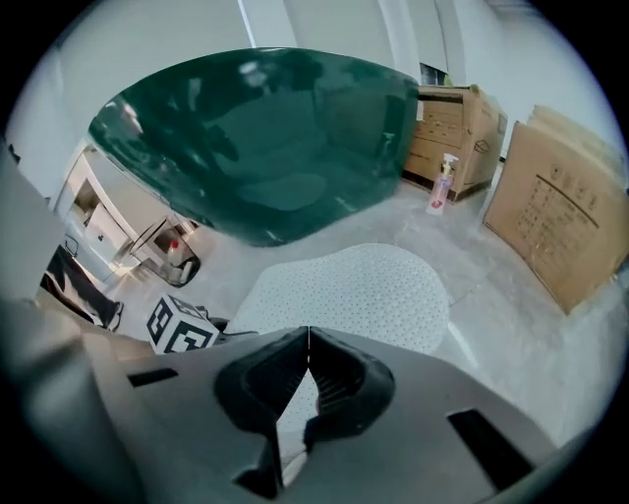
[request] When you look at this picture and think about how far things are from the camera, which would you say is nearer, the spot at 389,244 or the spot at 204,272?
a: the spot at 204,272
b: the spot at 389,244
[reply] b
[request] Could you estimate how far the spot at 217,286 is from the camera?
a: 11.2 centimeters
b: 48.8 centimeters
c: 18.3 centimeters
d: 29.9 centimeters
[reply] b
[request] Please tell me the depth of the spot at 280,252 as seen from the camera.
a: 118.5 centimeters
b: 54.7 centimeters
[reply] b
